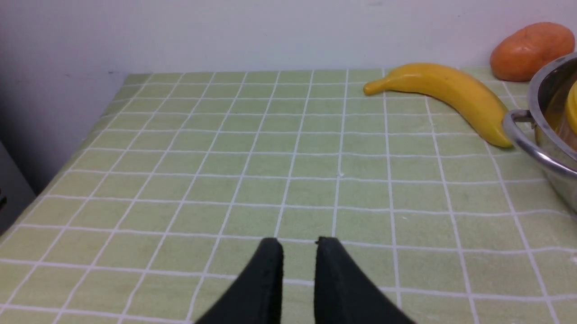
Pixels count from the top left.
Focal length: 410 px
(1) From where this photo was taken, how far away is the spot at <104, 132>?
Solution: 46.2 cm
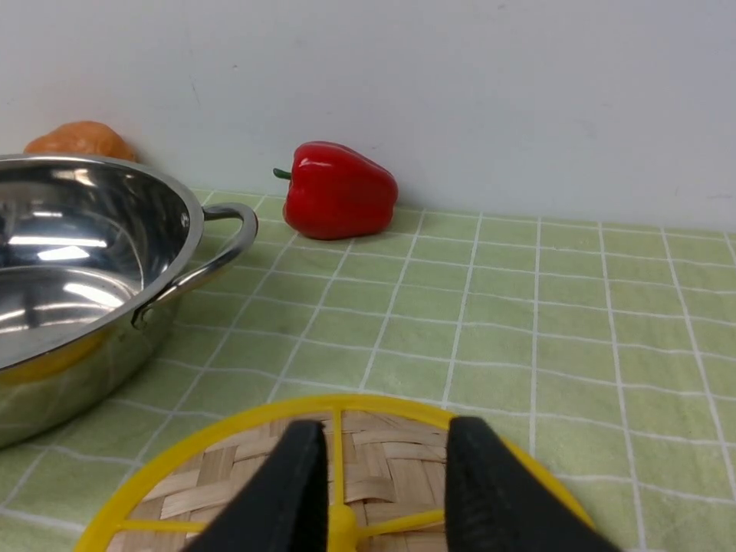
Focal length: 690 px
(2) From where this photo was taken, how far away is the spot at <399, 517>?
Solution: 27.3 cm
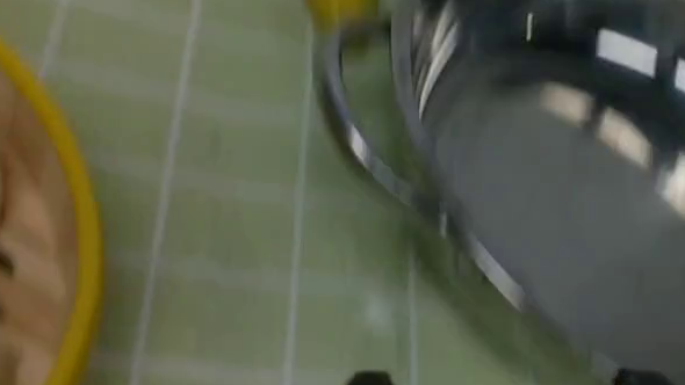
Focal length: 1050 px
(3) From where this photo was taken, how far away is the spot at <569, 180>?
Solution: 42.0 cm
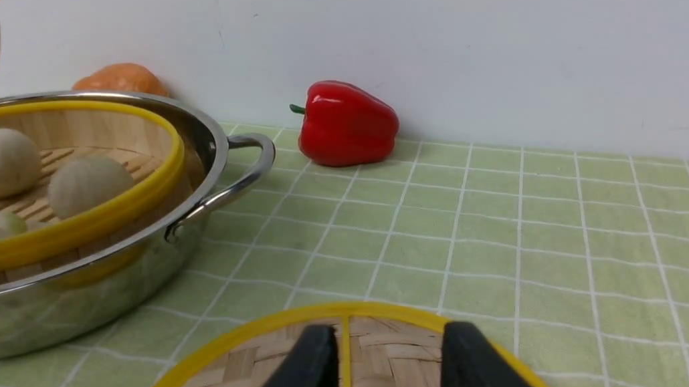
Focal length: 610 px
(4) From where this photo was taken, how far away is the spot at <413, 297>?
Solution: 38.3 cm
